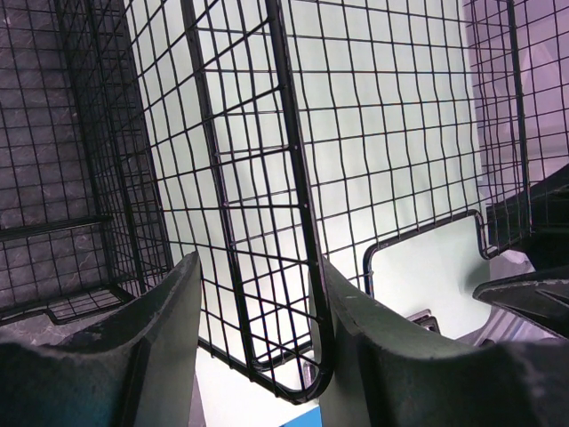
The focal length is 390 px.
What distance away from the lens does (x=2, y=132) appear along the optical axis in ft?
0.82

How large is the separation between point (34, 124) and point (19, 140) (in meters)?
0.01

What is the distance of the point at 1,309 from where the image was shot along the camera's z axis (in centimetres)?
25.0

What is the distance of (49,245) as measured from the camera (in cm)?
26.6

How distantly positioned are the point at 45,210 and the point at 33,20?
0.13m

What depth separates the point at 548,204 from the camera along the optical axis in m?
0.30

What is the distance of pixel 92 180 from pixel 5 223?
0.211 ft

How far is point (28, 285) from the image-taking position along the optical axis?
0.852ft

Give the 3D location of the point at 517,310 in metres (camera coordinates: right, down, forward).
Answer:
(0.157, 0.066, 0.267)

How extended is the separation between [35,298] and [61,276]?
0.89 inches

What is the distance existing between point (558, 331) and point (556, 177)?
11.3 cm

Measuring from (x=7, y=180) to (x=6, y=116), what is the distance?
0.144 ft

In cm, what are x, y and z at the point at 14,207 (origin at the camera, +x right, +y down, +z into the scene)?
(-18.7, -0.4, 25.3)

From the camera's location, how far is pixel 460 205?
535 millimetres

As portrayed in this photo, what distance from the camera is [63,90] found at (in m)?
0.27

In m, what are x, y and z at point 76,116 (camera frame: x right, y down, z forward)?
(-0.154, -0.072, 0.275)

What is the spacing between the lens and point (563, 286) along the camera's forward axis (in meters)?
0.25

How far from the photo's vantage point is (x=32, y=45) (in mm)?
258
